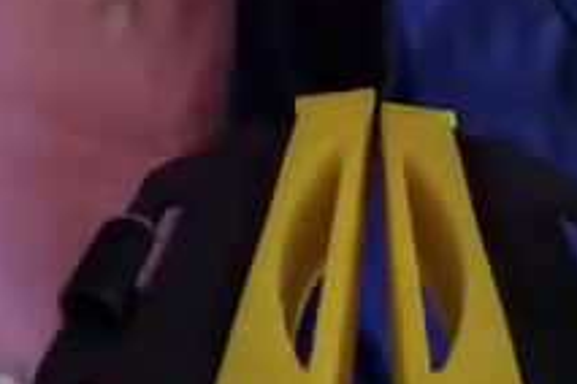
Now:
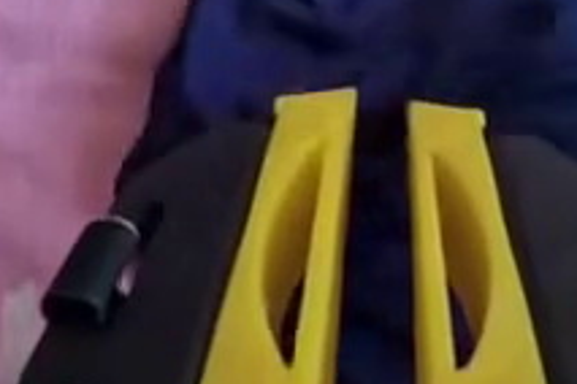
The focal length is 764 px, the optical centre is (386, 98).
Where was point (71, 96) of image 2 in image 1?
[54, 160]
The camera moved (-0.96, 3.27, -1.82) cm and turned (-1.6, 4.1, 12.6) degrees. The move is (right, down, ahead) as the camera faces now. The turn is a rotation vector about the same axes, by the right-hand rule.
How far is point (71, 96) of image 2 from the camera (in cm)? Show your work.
In image 1: (54, 160)
Lens distortion: too large to triangulate
Depth by eye ≈ 20.5 cm
